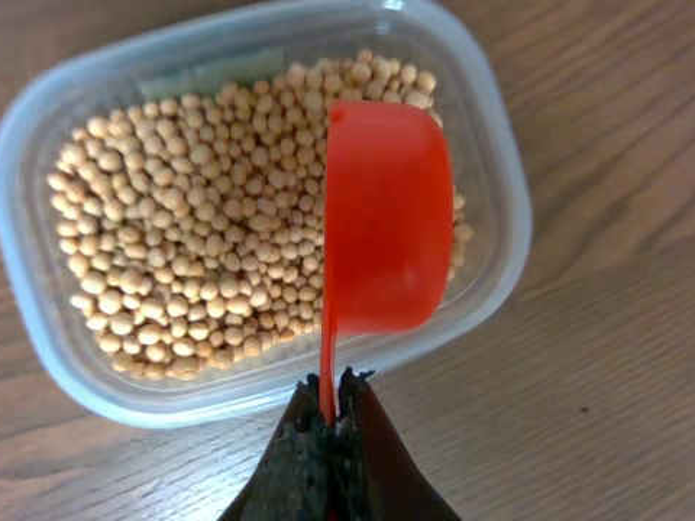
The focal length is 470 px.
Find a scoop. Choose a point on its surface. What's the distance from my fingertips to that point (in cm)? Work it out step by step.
Where the fingertips would meet: pixel (321, 430), depth ≈ 9.5 cm
Scoop: pixel (387, 175), depth ≈ 10.3 cm
Ahead = object depth - fingertip depth = 10.3 - 9.5 = 0.8 cm
Right of the fingertips ≈ 1.4 cm
Down from the fingertips ≈ -5.3 cm
Straight-line distance = √(ahead² + right² + down²) = √(0.8² + 1.4² + (-5.3)²) = 5.5 cm
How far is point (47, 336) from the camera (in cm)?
13.5
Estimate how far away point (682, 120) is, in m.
0.241
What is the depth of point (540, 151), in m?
0.232
